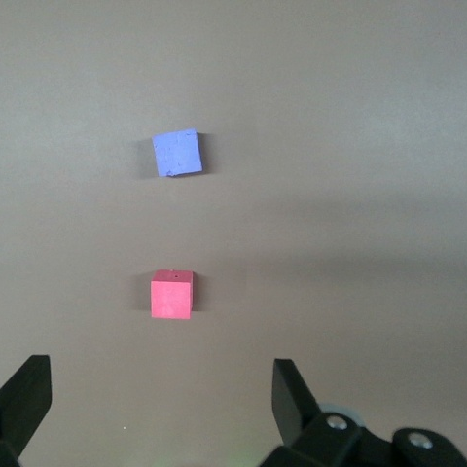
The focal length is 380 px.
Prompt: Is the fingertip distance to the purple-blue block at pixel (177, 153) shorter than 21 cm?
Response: no

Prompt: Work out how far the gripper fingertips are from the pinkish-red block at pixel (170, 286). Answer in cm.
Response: 40.7 cm, roughly.

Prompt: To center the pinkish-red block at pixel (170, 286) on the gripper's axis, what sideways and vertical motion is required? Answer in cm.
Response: You'd move 1.3 cm left and 4.7 cm down.

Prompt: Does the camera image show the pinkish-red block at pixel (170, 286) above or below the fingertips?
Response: In the camera image, the pinkish-red block at pixel (170, 286) is above the fingertips.

